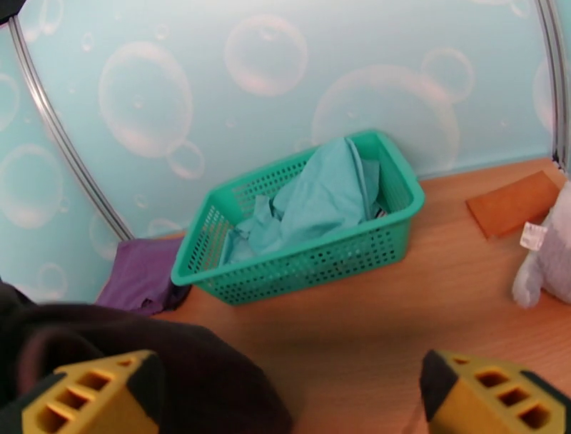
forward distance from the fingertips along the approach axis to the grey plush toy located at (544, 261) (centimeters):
11.4
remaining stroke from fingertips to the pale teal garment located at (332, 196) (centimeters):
30.8
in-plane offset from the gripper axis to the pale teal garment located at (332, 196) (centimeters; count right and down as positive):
(5.0, 6.3)
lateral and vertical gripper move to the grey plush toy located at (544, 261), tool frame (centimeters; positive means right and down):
(24.9, 4.5)
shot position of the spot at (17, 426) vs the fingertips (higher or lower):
lower
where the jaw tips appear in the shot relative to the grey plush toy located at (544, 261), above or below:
below
